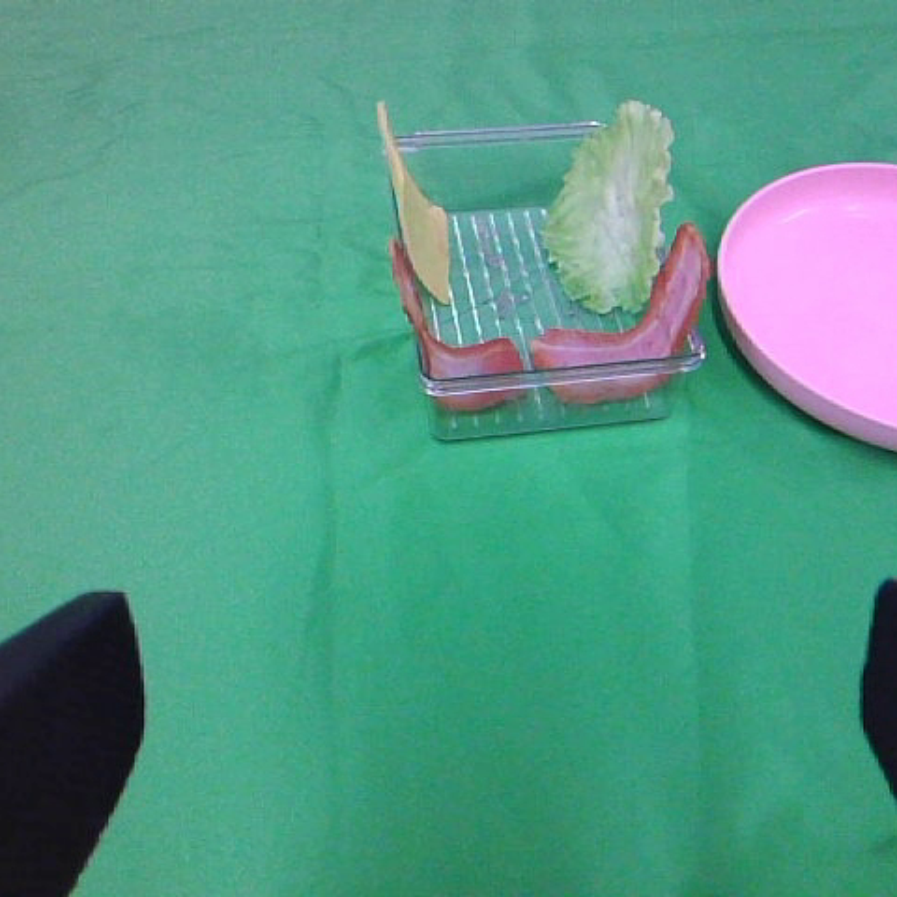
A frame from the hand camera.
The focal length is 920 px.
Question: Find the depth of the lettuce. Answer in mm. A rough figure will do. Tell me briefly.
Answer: I'd estimate 493 mm.

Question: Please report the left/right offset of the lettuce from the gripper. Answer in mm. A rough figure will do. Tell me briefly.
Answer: Roughly 60 mm right.

